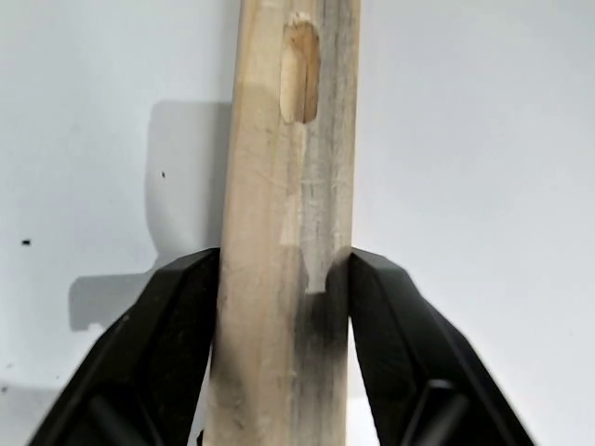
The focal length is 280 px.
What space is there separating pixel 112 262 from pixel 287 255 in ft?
0.201

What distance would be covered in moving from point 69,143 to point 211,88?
0.055 m

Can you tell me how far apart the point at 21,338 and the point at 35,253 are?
2.8 centimetres

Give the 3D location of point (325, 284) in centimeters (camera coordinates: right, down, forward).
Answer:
(1.1, 1.4, 8.5)

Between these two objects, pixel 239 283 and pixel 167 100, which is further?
pixel 167 100

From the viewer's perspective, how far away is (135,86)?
0.348 ft

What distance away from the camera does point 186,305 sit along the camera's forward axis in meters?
0.069

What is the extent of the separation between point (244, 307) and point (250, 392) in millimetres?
23

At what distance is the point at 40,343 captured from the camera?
90mm

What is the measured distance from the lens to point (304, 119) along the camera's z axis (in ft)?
0.302

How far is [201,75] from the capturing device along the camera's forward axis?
0.365 feet

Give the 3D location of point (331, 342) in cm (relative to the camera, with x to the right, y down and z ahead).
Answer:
(1.2, 3.0, 8.3)

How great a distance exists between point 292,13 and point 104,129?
0.077 m

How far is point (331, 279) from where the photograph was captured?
0.086 m

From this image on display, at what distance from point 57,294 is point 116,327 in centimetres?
5.1

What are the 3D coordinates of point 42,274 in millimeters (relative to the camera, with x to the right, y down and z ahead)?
(-82, 12, 93)

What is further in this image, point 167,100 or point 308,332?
point 167,100

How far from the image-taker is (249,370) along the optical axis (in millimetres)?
79

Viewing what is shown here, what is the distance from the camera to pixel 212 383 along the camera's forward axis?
79mm

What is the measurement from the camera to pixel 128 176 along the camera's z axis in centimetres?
10.2
